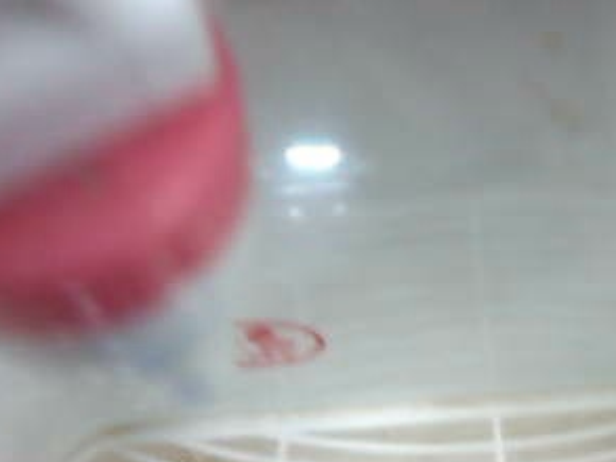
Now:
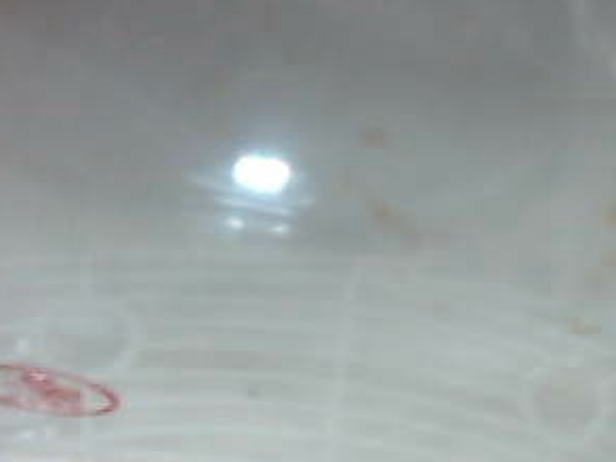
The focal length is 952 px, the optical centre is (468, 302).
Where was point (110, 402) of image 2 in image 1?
[318, 345]
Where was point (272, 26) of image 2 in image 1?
out of view
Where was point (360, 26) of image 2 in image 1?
out of view
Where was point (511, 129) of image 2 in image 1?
out of view
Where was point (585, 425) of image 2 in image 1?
out of view
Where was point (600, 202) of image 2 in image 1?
out of view
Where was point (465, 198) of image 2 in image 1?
out of view
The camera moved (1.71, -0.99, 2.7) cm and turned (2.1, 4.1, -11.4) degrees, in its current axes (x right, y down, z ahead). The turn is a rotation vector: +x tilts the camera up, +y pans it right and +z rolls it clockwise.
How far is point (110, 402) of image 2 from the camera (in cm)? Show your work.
In image 1: (318, 345)
Lens distortion: small
Corrected for the turn = (318, 345) rotated by (-2.1, -4.1, 11.4) degrees = (238, 343)
Parallax in x = 238 − 110 = 128 px
Pixels from centre = 238 − 468 = -230 px
Depth = (focal length × move right − pixels from centre × move ahead) ÷ parallax = (952 × 1.71 − (-230) × 2.7) ÷ 128 = (1627.92 − (-621)) ÷ 128 = 2248.92 ÷ 128 = 17.6 cm
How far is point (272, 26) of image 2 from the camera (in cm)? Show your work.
In image 1: out of view, so can't triangulate
Depth by eye ≈ 8.3 cm
